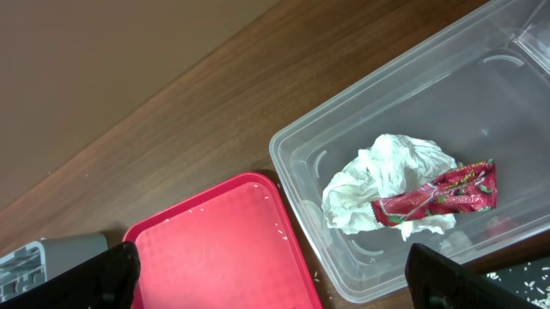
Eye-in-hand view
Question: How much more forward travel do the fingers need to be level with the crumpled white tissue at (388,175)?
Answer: around 20.8 cm

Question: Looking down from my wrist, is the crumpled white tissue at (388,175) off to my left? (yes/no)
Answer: no

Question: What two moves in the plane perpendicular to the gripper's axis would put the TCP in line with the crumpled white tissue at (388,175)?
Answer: 13.1 cm to the right / 8.4 cm down

